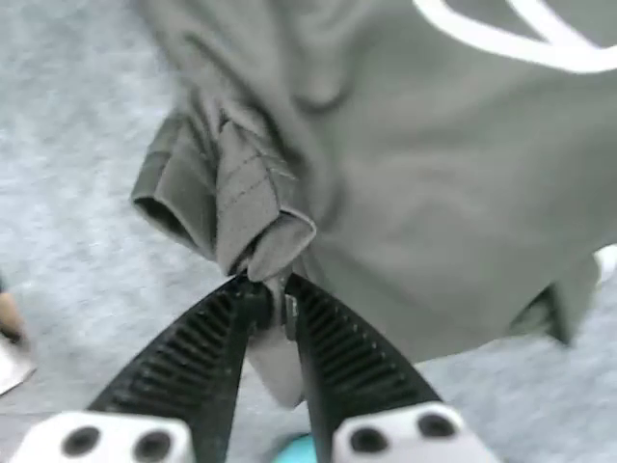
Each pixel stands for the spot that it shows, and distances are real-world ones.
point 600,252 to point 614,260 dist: 0.01 m.
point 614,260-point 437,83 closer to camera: Point 437,83.
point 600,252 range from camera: 0.16 m.
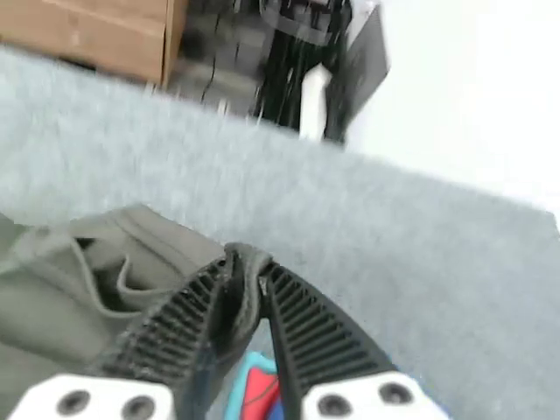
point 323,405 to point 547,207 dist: 0.54 m.
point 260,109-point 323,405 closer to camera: Point 323,405.
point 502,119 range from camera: 0.62 m.
